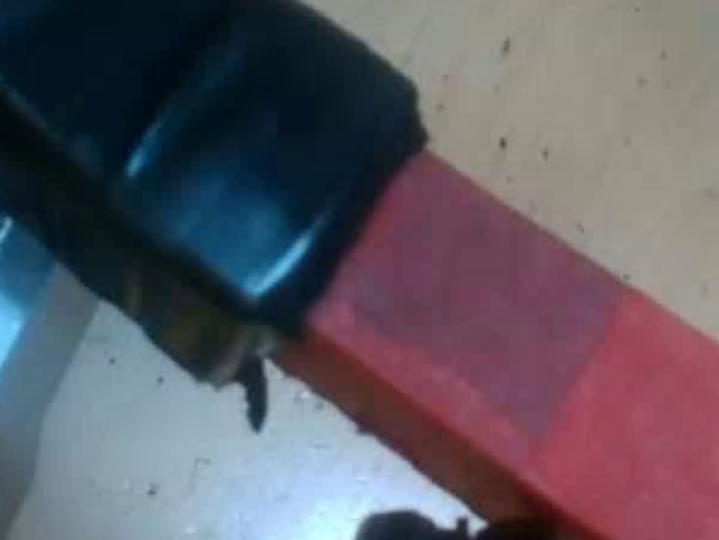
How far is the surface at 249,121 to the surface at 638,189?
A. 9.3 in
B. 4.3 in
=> A
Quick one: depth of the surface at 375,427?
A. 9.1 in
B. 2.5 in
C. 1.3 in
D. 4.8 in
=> D
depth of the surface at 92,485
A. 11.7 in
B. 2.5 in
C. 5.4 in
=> A
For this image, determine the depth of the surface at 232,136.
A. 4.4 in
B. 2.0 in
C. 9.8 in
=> A
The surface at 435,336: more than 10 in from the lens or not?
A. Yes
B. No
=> B
